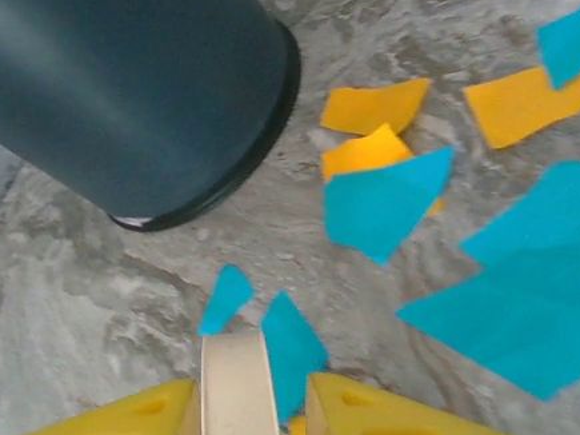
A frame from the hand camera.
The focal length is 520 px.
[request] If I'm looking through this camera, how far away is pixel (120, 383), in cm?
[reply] Pixel (120, 383) sits about 36.8 cm away.
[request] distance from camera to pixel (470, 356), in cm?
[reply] 25.7 cm or so.
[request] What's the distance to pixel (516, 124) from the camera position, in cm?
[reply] Looks like 30.0 cm.
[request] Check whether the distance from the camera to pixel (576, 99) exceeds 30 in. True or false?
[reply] False
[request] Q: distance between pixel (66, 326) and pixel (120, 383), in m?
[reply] It comes to 0.098 m.
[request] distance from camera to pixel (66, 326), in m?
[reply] 0.432 m from the camera.
